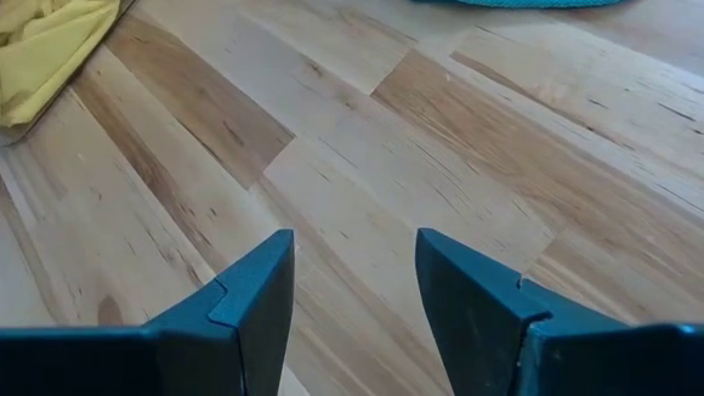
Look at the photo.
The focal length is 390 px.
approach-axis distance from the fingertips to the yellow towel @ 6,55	18.6 cm
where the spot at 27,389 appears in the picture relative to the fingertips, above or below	below
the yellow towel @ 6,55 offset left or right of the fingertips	23.1 cm to the left
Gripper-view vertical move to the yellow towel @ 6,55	up
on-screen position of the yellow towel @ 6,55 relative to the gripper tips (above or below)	above
